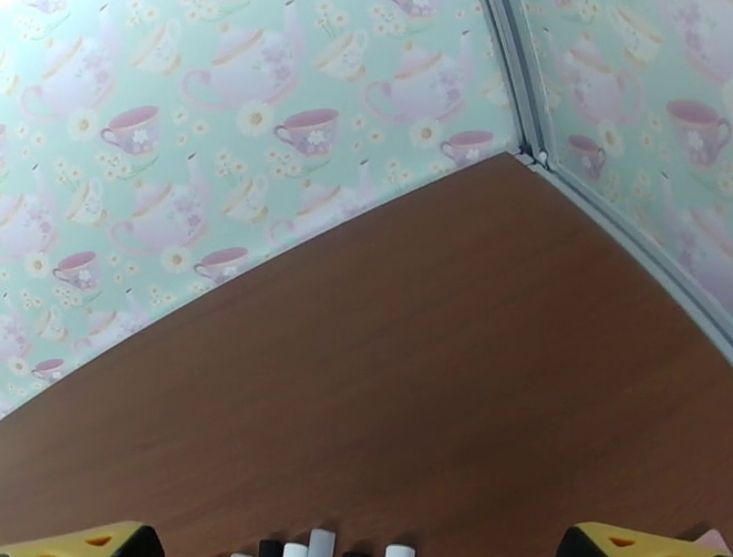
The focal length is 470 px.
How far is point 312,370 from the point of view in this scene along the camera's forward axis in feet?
1.203

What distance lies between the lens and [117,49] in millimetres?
372

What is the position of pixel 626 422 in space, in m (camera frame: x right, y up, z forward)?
(0.158, -0.084, 0.240)

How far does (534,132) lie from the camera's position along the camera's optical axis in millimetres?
513

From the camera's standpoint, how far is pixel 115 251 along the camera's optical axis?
1.612 ft

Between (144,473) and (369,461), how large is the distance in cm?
21.1

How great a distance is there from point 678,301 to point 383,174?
0.351 meters

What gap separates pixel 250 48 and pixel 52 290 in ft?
1.241

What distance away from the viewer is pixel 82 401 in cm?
46.3

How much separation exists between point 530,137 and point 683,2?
12.15 inches

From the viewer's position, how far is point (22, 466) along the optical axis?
0.423 metres

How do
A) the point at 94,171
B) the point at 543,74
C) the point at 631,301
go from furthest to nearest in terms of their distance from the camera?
the point at 543,74, the point at 94,171, the point at 631,301

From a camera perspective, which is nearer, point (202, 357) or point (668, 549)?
point (668, 549)

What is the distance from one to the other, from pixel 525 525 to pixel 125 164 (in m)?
0.488

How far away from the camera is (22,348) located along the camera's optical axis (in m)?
0.517

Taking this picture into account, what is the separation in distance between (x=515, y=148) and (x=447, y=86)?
0.122 metres

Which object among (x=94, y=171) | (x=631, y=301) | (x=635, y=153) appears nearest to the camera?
(x=631, y=301)

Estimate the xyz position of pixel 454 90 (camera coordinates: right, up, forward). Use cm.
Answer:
(9.9, 21.5, 49.3)

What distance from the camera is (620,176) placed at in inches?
16.09

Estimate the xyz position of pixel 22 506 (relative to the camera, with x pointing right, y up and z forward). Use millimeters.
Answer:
(-404, -253, 371)

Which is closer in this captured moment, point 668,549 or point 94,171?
point 668,549

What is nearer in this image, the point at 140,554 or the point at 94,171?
the point at 140,554

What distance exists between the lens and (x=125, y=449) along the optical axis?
378 millimetres
